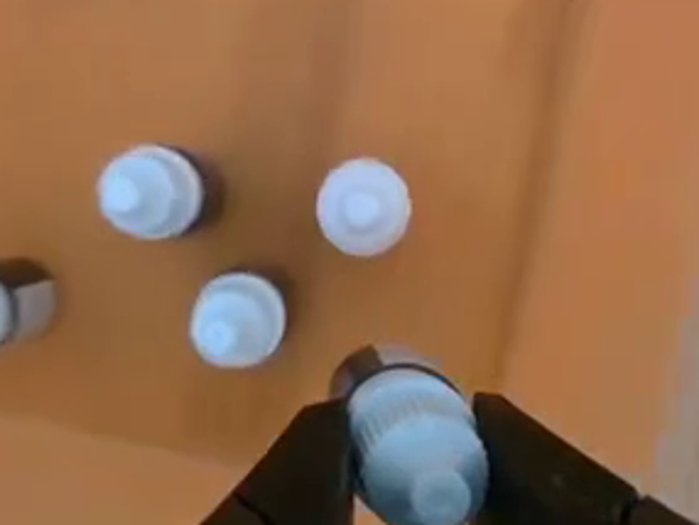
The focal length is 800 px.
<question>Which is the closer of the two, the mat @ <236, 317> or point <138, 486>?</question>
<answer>The mat @ <236, 317></answer>
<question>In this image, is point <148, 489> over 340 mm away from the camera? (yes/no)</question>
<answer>No</answer>
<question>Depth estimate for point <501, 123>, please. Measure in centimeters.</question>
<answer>17.4 cm</answer>
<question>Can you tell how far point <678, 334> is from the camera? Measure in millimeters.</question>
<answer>175 mm</answer>
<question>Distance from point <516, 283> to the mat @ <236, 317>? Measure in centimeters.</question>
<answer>6.5 cm</answer>
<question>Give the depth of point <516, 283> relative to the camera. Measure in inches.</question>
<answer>6.9 in</answer>
